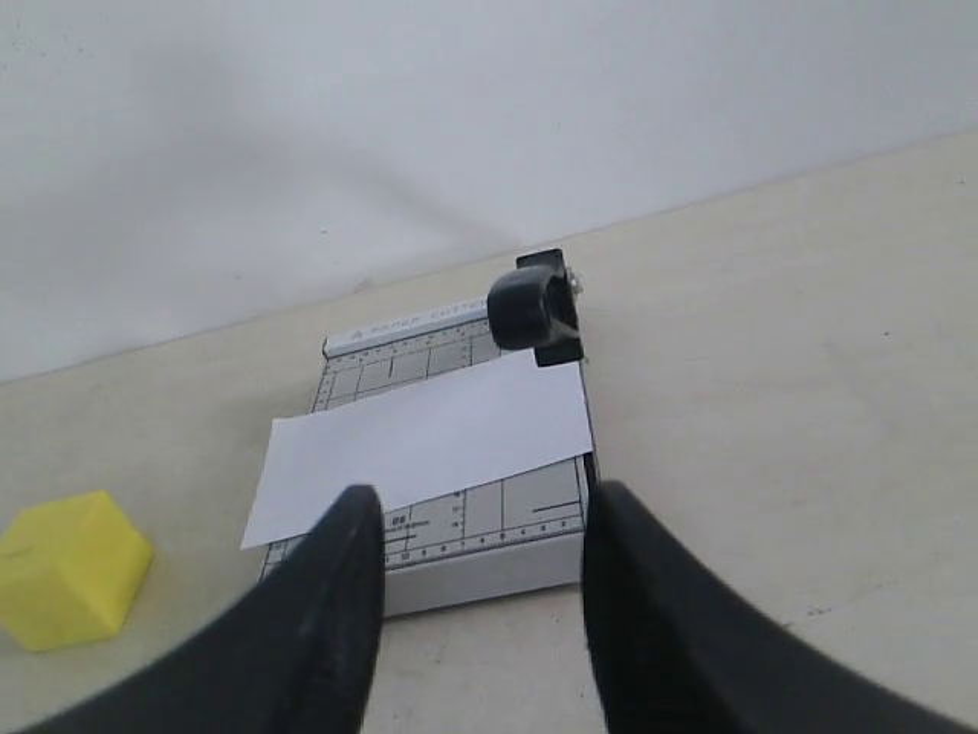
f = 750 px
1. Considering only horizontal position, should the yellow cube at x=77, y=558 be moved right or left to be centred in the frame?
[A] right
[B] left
A
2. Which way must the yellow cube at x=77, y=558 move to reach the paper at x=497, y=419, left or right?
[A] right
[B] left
A
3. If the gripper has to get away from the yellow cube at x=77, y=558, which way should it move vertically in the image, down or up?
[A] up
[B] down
A
